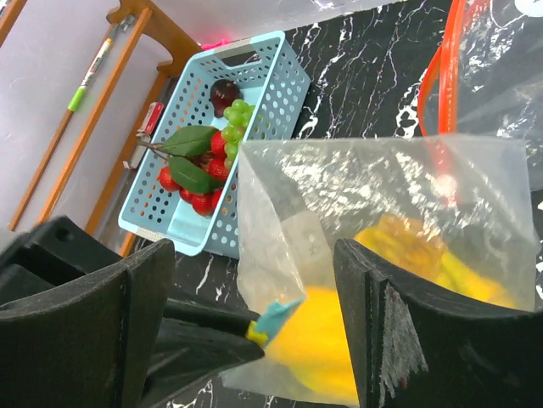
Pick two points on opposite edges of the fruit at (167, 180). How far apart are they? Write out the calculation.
True size ~ 3.5 cm
Endpoints: (161, 169), (173, 191)
Size in pixels = sqrt((173 - 161)**2 + (191 - 169)**2) = 25 px
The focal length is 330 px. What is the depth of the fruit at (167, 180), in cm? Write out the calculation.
Depth = focal length * true size / size in pixels = 330 * 3.5 / 25 = 46.2 cm
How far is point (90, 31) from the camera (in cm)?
62.0
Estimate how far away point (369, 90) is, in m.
0.40
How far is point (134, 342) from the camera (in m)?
0.11
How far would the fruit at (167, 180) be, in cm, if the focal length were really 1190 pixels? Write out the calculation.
Depth = focal length * true size / size in pixels = 1190 * 3.5 / 25 = 166.6 cm
